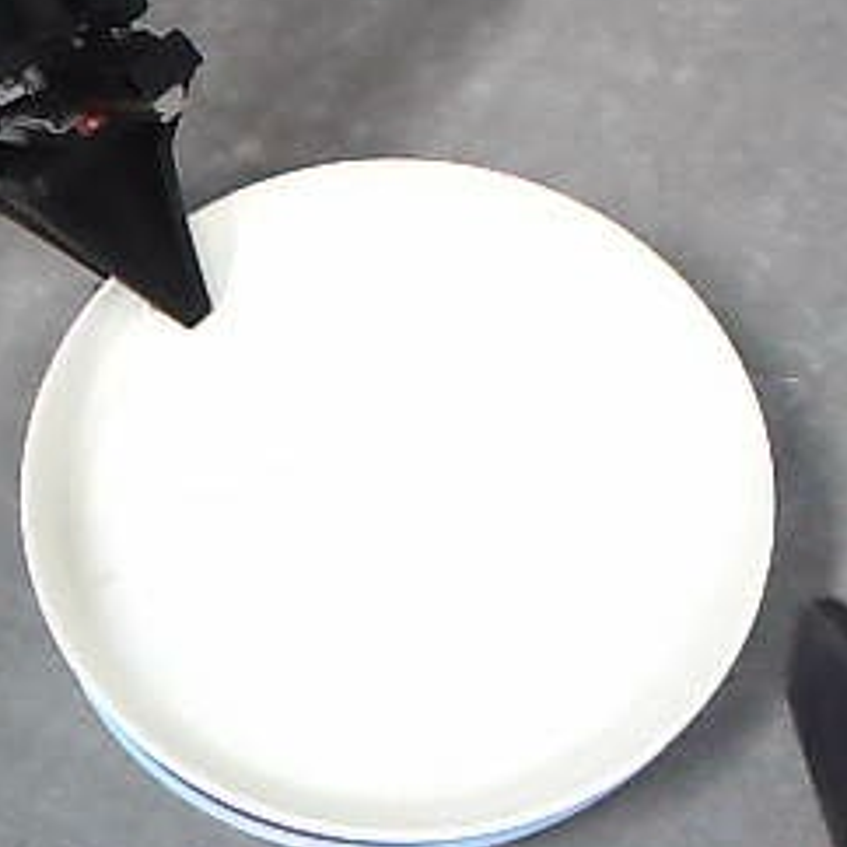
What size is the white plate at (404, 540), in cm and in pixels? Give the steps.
Physical size ~ 20.7 cm
Opposite edges: (22, 504), (771, 504)
Size in pixels = 771 - 22 = 749 px
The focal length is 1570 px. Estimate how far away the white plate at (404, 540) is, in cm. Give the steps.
Distance = focal length * physical size / size in pixels = 1570 * 20.7 / 749 = 43.4 cm
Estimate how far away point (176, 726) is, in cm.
42.6
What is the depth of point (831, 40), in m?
0.542
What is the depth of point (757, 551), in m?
0.406
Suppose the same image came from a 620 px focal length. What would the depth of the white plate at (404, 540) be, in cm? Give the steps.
Distance = focal length * physical size / size in pixels = 620 * 20.7 / 749 = 17.1 cm
